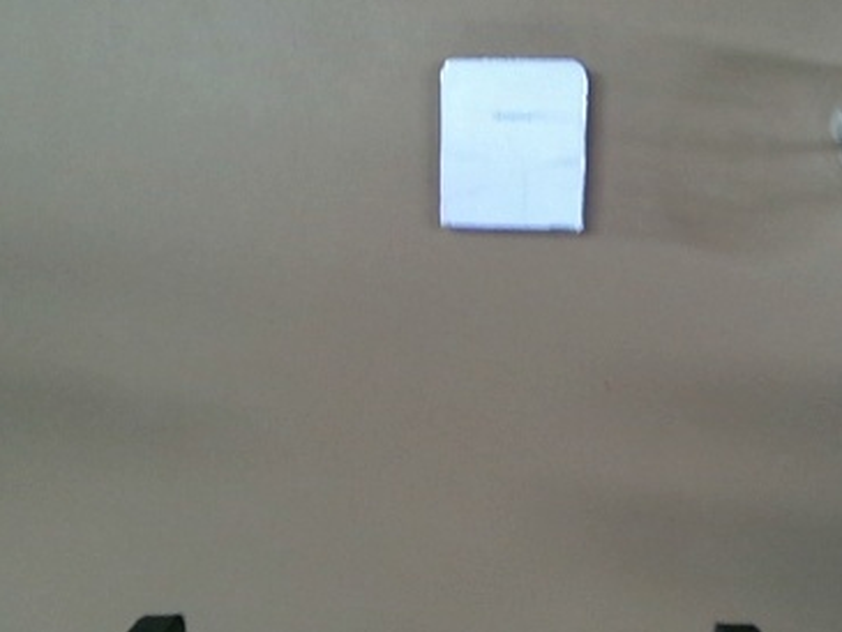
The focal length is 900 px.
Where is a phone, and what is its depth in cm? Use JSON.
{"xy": [515, 144], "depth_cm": 45.8}
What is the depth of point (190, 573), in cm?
52.6
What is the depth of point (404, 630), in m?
0.523
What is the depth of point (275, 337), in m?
0.497
